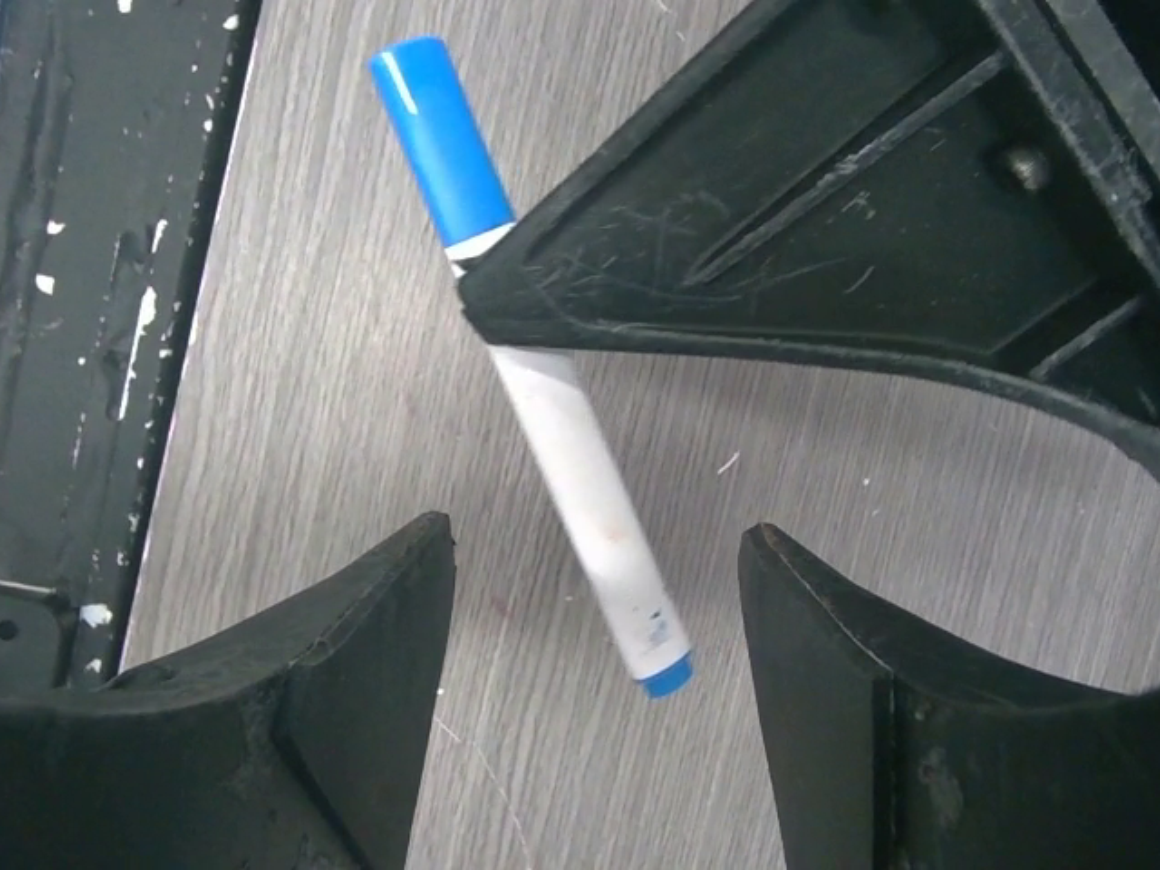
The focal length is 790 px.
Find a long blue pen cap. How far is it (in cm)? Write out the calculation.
Location: (434, 136)
Edges: (407, 158), (480, 129)
Size in the image = √((480 - 407)² + (158 - 129)²) = 79 px
Real size ≈ 1.2 cm
Distance from the camera = focal length × real size / size in the image = 790 × 1.2 / 79 = 12.0 cm
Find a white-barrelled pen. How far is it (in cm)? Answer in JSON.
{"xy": [575, 454], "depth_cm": 13.7}
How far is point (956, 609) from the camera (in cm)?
28.5
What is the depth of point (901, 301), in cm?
11.5
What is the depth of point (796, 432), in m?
0.269
